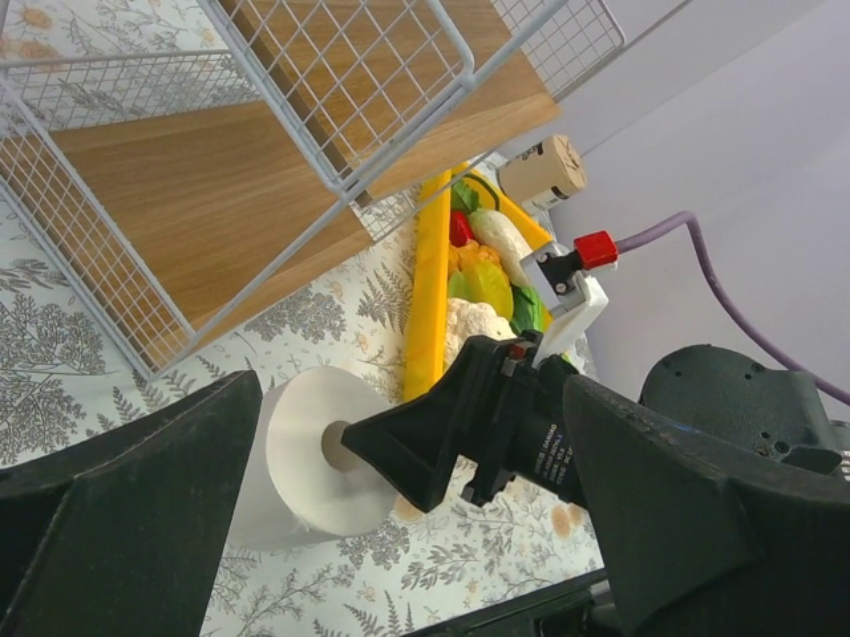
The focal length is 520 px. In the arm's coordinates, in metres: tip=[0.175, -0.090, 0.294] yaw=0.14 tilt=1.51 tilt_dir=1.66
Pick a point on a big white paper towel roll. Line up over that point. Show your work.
Big white paper towel roll: pixel (296, 500)
Spot straight below the gripper: (92, 538)
Offset right in the image ≈ 0.074 m
Offset up in the image ≈ 0.018 m
Image right, in the arm's axes = (cos(yaw), sin(yaw)) = (cos(0.14), sin(0.14)) = (0.990, 0.140)
Image up, in the arm's axes = (-sin(yaw), cos(yaw)) = (-0.140, 0.990)
Move = offset right × image right + offset up × image up = 0.074 × (0.990, 0.140) + 0.018 × (-0.140, 0.990) = (0.071, 0.028) m
Target = tip + move = (0.175, -0.090) + (0.071, 0.028) = (0.246, -0.062) m
Distance to move = √(0.071² + 0.028²) = 0.076 m
Lined up before moving (within 0.02 m)? 0.076 ≥ 0.02, so no
